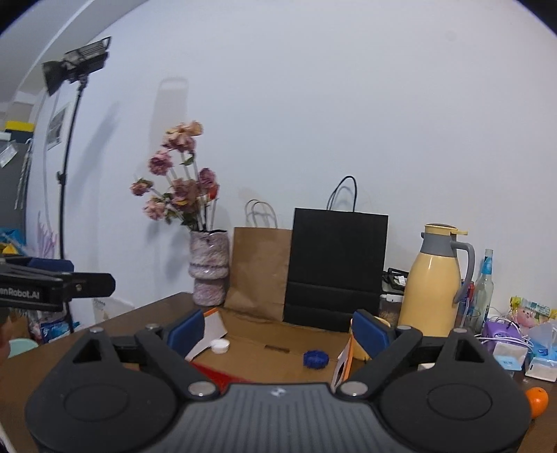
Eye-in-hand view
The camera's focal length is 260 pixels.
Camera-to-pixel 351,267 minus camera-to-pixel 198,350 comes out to 14 cm.
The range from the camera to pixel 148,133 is 96 cm.
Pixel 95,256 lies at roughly 116 cm from the camera.
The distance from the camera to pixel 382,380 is 6 cm.
